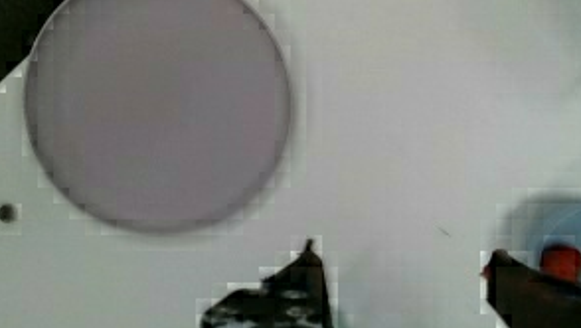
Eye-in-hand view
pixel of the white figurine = White figurine not found
the grey round plate at (159, 99) observed depth (m) = 0.557
